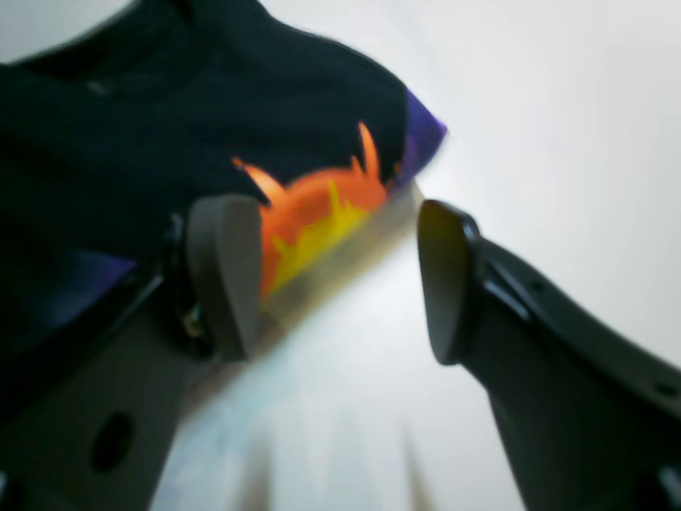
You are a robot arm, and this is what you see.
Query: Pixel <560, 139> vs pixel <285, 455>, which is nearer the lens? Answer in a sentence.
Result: Pixel <285, 455> is closer.
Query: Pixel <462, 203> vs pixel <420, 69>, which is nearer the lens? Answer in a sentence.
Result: Pixel <462, 203> is closer.
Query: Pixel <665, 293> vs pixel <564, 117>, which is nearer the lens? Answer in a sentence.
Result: Pixel <665, 293> is closer.
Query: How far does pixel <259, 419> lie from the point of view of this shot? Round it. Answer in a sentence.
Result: Pixel <259, 419> sits about 16 cm away.
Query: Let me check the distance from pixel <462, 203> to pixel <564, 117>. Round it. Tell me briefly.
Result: Approximately 9 cm.
